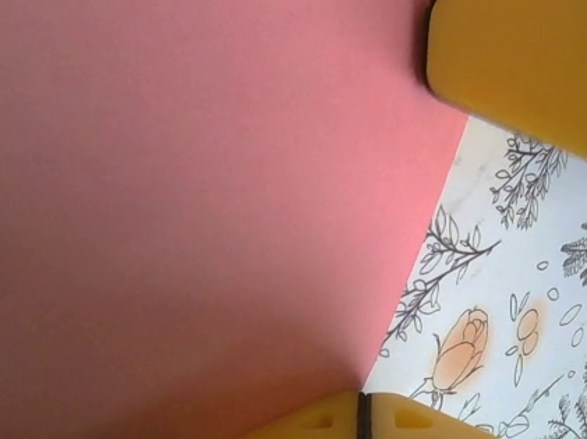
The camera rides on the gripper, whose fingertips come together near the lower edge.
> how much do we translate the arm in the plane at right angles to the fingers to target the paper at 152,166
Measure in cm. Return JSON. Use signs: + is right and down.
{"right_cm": -2.4, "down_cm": -5.1}
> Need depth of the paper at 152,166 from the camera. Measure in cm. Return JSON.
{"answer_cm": 6.1}
